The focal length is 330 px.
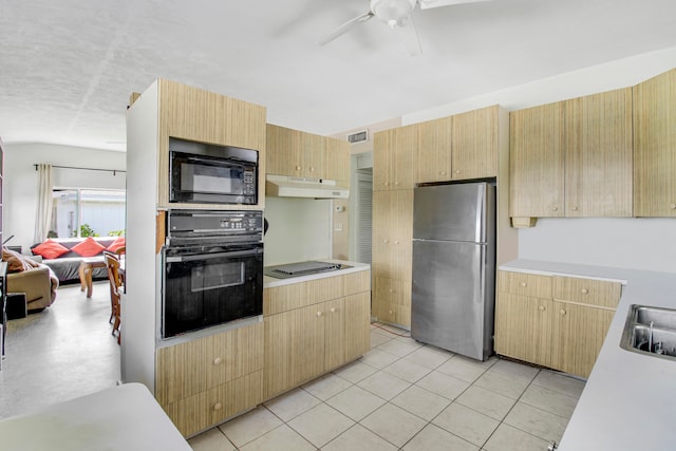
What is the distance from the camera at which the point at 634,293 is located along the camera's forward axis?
1.92m

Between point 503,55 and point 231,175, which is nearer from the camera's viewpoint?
point 231,175

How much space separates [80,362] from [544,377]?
4168 millimetres

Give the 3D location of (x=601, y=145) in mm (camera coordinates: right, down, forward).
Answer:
(2180, -664, 2752)

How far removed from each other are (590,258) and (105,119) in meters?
6.33

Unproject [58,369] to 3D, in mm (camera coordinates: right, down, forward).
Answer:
(-2518, 1295, 2998)

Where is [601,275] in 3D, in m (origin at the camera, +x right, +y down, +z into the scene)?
(2.10, 0.40, 2.65)

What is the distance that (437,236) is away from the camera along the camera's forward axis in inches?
131

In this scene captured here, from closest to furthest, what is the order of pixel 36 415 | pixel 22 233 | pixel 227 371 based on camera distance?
1. pixel 36 415
2. pixel 227 371
3. pixel 22 233

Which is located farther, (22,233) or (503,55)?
(22,233)

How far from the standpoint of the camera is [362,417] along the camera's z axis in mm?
2248

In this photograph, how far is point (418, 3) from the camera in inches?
83.3

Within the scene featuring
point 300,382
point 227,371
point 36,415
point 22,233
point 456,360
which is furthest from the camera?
point 22,233

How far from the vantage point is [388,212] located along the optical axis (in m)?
3.95

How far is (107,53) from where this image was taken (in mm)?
2826

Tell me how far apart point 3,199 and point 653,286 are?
9.42 m

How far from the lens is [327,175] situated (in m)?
3.03

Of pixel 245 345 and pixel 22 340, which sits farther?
pixel 22 340

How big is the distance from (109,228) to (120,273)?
5177 millimetres

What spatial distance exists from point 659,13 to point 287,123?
400 centimetres

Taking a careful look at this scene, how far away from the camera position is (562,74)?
3.18m

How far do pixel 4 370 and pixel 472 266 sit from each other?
4301 millimetres

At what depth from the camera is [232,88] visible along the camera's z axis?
11.8 feet
